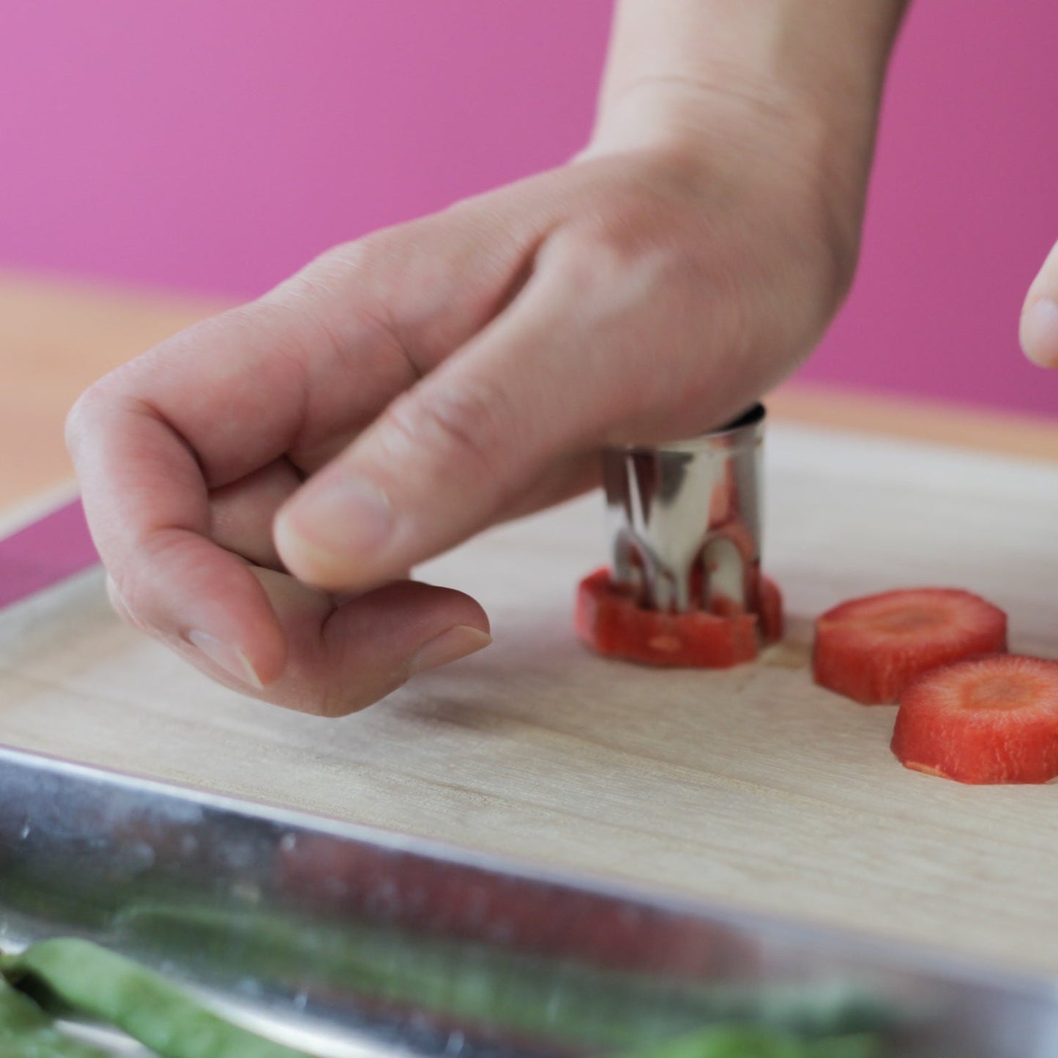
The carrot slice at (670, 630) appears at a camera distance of 387 millimetres.
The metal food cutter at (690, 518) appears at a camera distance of 384 millimetres.
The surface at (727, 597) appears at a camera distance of 391 millimetres.
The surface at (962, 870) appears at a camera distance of 320 millimetres.
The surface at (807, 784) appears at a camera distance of 346 millimetres.
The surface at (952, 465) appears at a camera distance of 482 millimetres.
